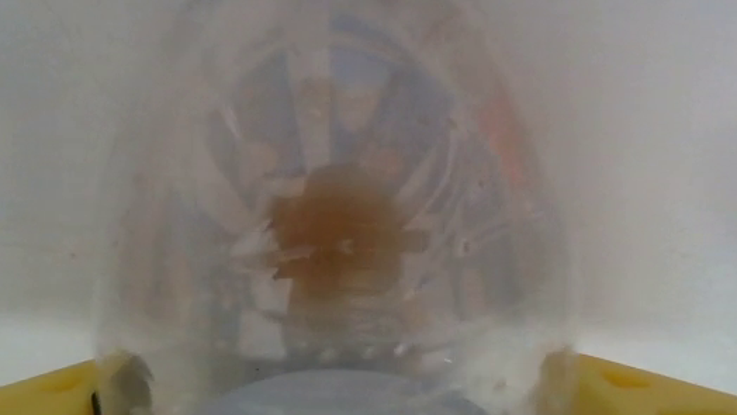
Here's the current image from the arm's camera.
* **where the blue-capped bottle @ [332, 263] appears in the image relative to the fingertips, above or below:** above
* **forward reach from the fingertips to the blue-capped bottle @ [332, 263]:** 0.02 meters
